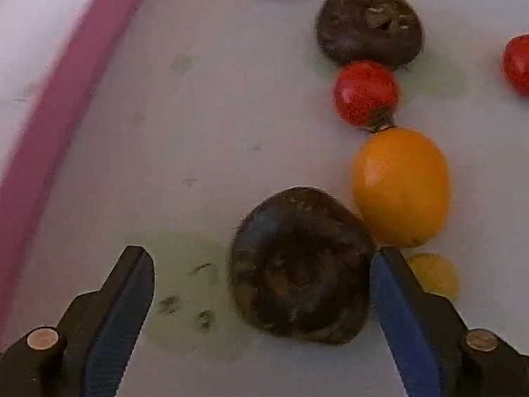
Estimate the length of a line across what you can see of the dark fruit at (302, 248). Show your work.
Physical span ≈ 4.7 cm
Edge pixels: (292, 339), (310, 187)
Span in the image = √((310 - 292)² + (339 - 187)²) = 153 px
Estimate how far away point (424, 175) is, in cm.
12.9
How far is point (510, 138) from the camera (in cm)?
15.4
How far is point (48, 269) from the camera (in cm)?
16.7
